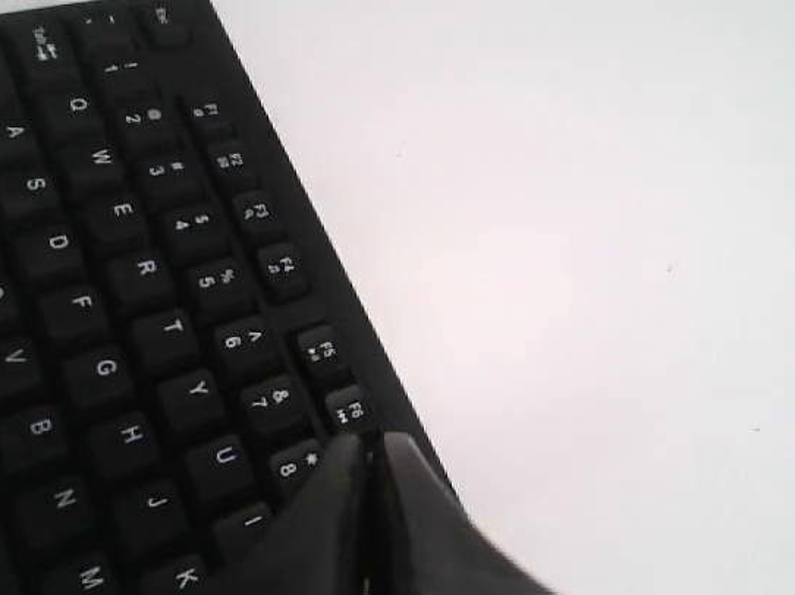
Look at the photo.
Measured sideways from the fingers, the position of the keyboard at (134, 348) is 6.0 centimetres left.
The remaining forward travel before the fingers are even with the keyboard is 7.7 centimetres.
